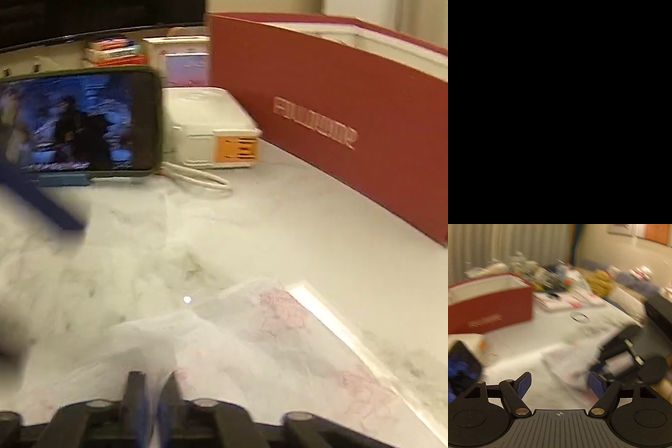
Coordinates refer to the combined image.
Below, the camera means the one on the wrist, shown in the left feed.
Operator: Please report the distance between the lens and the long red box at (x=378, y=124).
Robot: 289 mm from the camera.
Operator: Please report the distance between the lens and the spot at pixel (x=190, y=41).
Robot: 1567 mm from the camera.
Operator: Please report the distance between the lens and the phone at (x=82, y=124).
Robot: 286 mm from the camera.
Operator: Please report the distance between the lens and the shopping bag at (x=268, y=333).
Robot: 180 mm from the camera.
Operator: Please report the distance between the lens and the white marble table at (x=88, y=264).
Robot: 226 mm from the camera.
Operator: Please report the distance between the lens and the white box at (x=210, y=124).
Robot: 310 mm from the camera.
